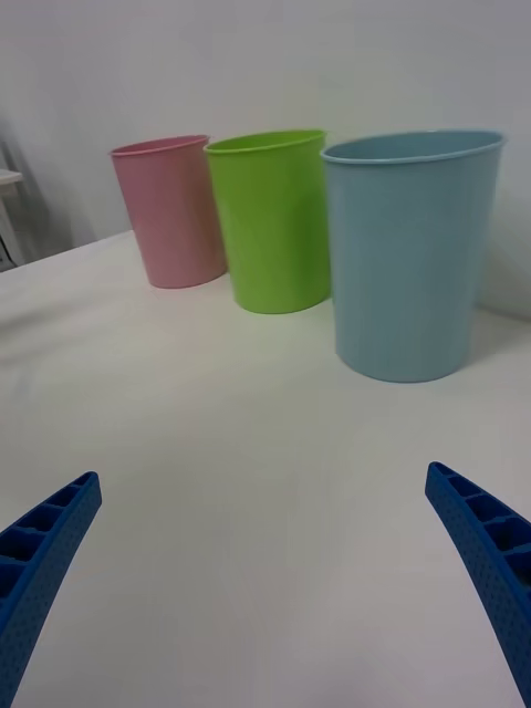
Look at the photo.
Checking: how far is the surface at (278, 597) from my camera right now (inches)? Tell me briefly.
Answer: Roughly 11.1 in.
Could you figure out which of the surface at (225, 602) and the surface at (231, 181) is farther away? Tell me briefly.
Answer: The surface at (231, 181), I'd say.
Which is the more distant of the surface at (75, 347) and the surface at (388, 50)? Tell me briefly.
Answer: The surface at (75, 347) sits farther back.
Give the 3D distance separating the surface at (278, 597) and the surface at (75, 347). Give it in inches. Tell me briefly.
Answer: Around 18.1 in.
I'm wondering how far the surface at (190, 196) is from the surface at (388, 50). Give it in inches. Tell me briefly.
Answer: About 12.9 in.
What's the depth to the surface at (332, 490) (inches)? Tell me briefly.
Answer: Roughly 13.7 in.
Give me the range from the camera to the surface at (190, 196). Give it in inches. Tell me briefly.
Answer: Depth: 26.5 in.
Checking: how far is the surface at (225, 602) from the surface at (231, 181) (inches)? Tell me briefly.
Answer: Around 17.8 in.
